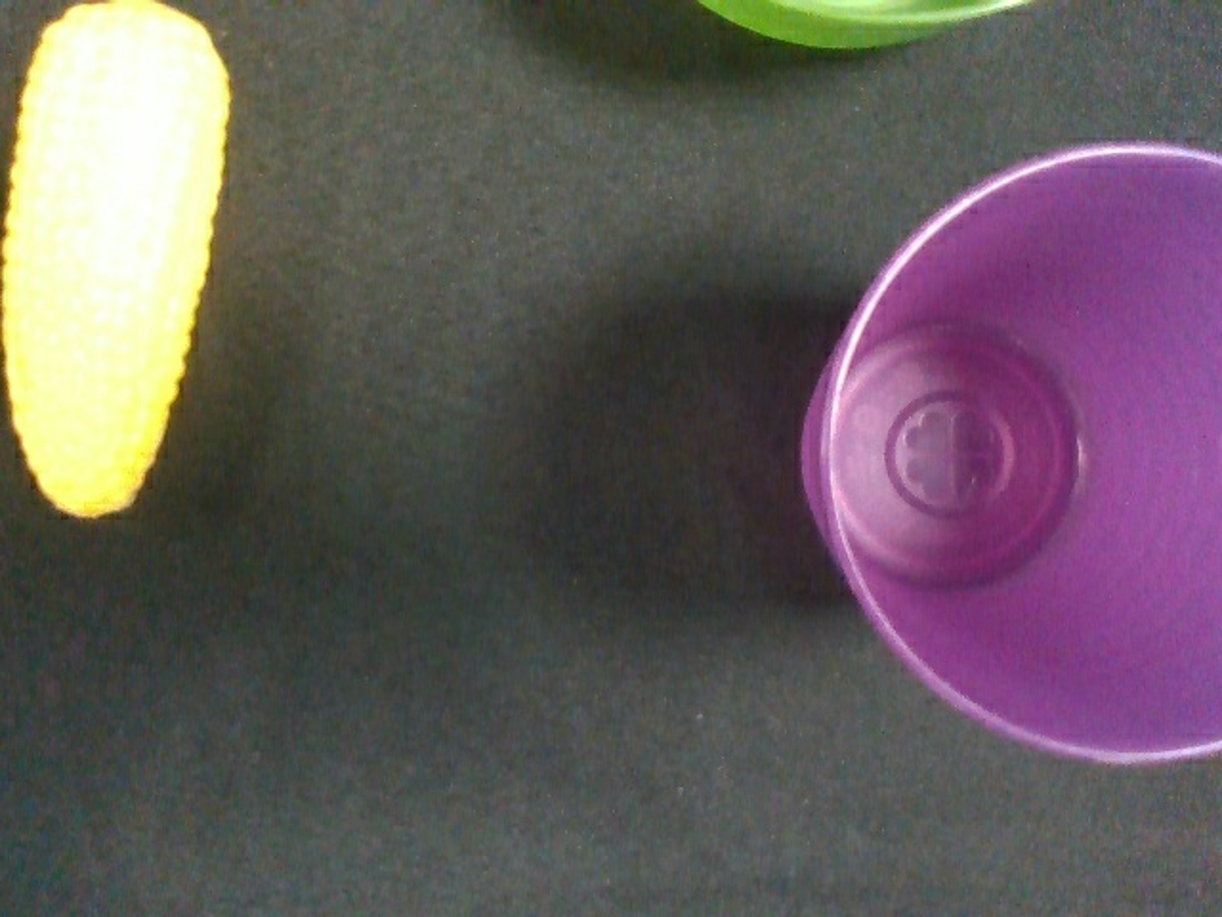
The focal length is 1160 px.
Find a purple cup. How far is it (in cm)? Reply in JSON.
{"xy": [1043, 459], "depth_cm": 22.3}
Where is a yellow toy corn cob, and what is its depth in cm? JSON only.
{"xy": [111, 249], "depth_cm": 20.3}
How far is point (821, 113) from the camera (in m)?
0.228
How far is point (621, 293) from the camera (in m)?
0.229
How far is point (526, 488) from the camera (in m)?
0.230
